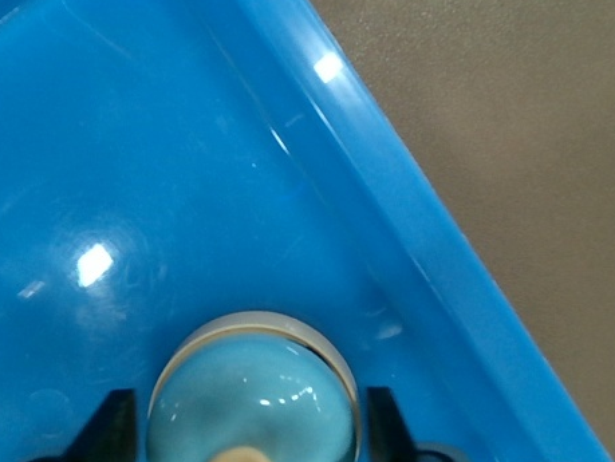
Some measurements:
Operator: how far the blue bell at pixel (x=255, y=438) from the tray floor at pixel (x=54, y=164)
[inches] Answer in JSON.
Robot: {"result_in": 4.1}
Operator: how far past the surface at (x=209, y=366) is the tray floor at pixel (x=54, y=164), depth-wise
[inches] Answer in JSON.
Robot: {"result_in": 0.9}
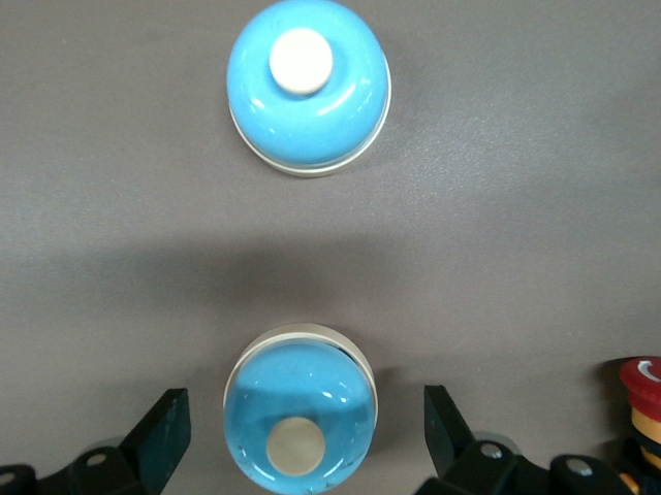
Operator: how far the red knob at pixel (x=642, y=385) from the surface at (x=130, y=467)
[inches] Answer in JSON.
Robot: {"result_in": 7.0}
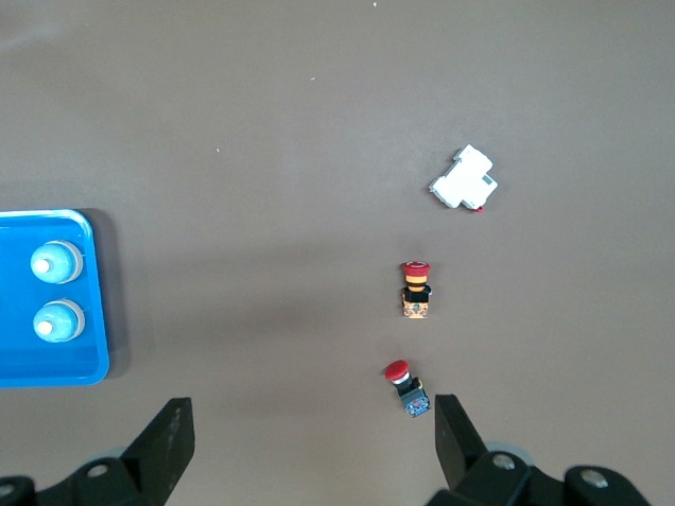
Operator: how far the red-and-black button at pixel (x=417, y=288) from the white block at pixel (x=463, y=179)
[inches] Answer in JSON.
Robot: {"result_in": 6.3}
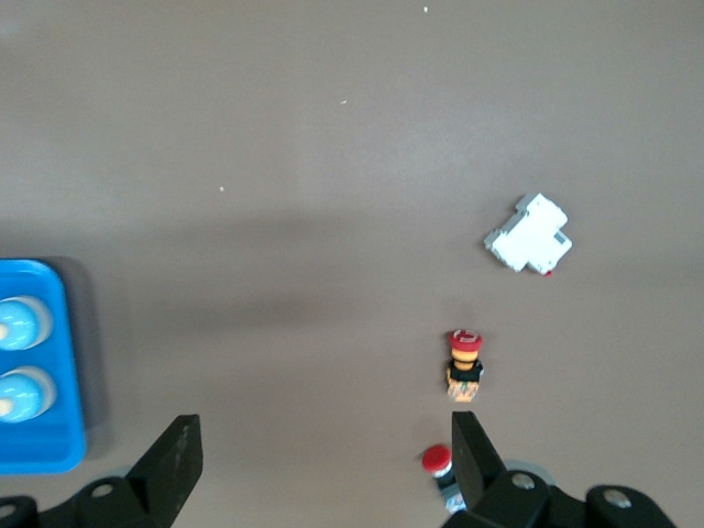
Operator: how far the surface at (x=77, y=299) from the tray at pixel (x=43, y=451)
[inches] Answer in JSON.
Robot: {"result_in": 7.8}
